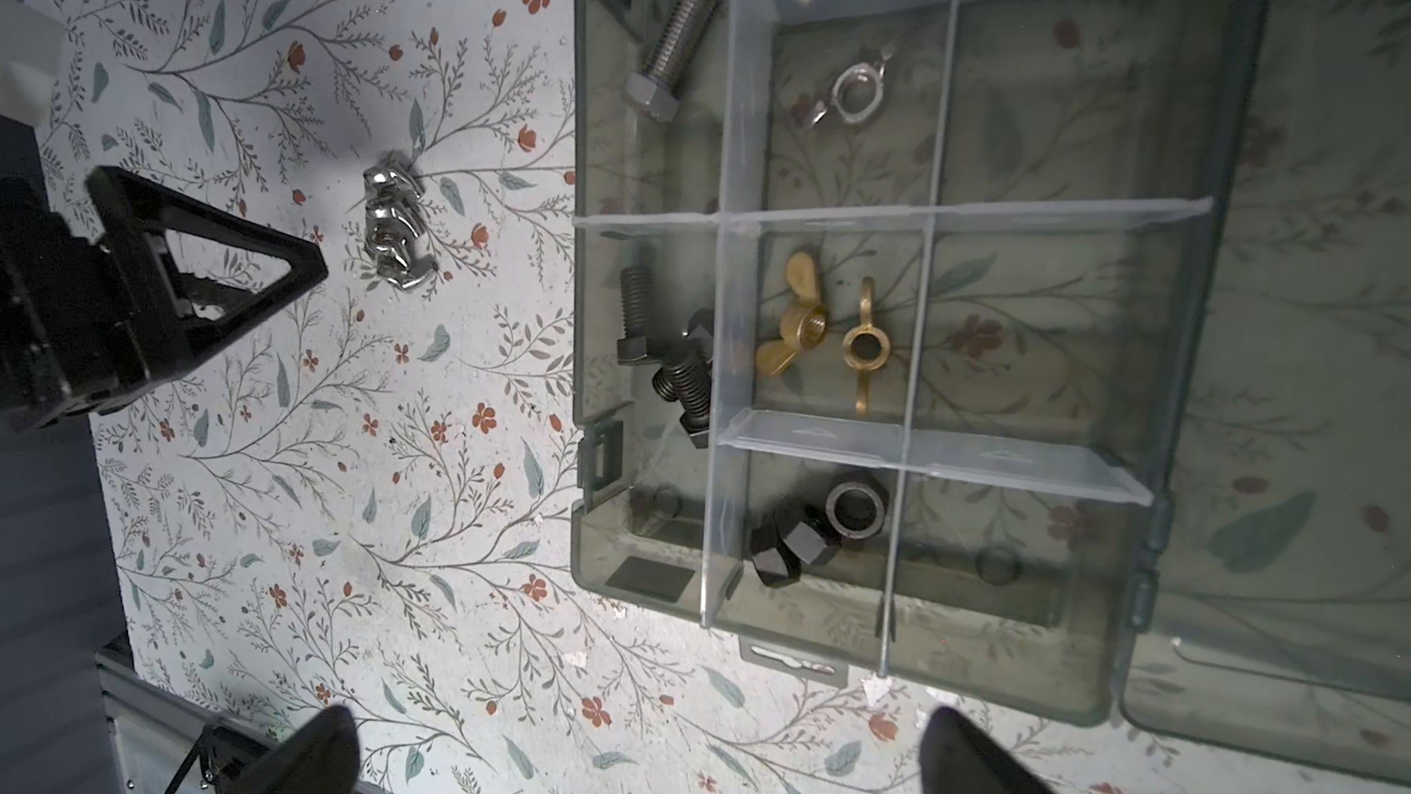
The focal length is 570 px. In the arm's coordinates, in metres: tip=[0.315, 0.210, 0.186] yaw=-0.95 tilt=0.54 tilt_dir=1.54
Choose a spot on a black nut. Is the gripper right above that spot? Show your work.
Black nut: at (773, 562)
Going straight down, the gripper lands at: (807, 479)
Offset right in the image ≈ -0.009 m
Offset up in the image ≈ -0.028 m
Image right, in the arm's axes = (cos(yaw), sin(yaw)) = (cos(-0.95), sin(-0.95)) = (0.582, -0.813)
Image up, in the arm's axes = (-sin(yaw), cos(yaw)) = (0.813, 0.582)
Move = offset right × image right + offset up × image up = -0.009 × (0.582, -0.813) + (-0.028) × (0.813, 0.582) = (-0.028, -0.009) m
Target = tip + move = (0.315, 0.210) + (-0.028, -0.009) = (0.287, 0.201) m
Length of the move = √((-0.028)² + (-0.009)²) = 0.029 m
Lined up (within 0.02 m)? 0.029 ≥ 0.02, so no
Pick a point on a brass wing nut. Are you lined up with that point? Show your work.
Brass wing nut: at (807, 312)
Going straight down, the gripper lands at: (807, 479)
Offset right in the image ≈ 0.000 m
Offset up in the image ≈ 0.069 m
Image right, in the arm's axes = (cos(yaw), sin(yaw)) = (cos(-0.95), sin(-0.95)) = (0.582, -0.813)
Image up, in the arm's axes = (-sin(yaw), cos(yaw)) = (0.813, 0.582)
Move = offset right × image right + offset up × image up = 0.000 × (0.582, -0.813) + 0.069 × (0.813, 0.582) = (0.056, 0.040) m
Target = tip + move = (0.315, 0.210) + (0.056, 0.040) = (0.371, 0.250) m
Length of the move = √(0.056² + 0.040²) = 0.069 m
Lined up (within 0.02 m)? 0.069 ≥ 0.02, so no
